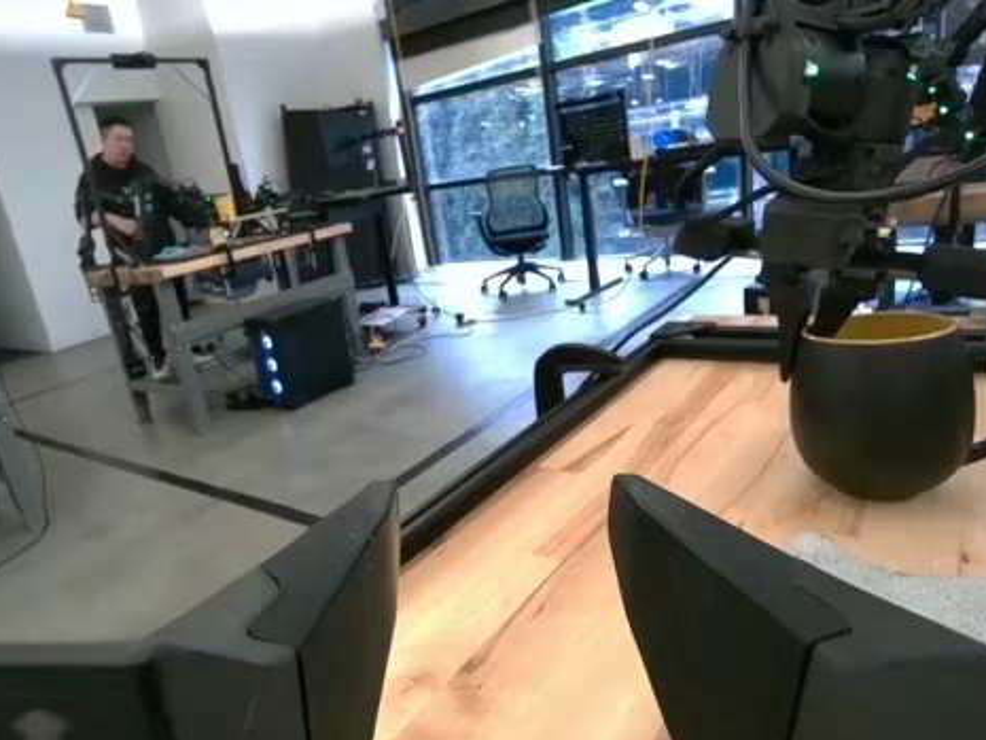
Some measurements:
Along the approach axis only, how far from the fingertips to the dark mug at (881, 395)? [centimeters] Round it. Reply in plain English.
Moving straight along its axis, the tool tip reaches the level of the dark mug at (881, 395) after 30 centimetres.
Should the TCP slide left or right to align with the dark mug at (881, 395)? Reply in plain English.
To line up with the dark mug at (881, 395), the gripper must shift right.
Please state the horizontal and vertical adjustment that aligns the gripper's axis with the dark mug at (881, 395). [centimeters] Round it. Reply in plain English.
Aligning the claw with the dark mug at (881, 395) in the tool frame takes 27 centimetres right and 9 centimetres down.
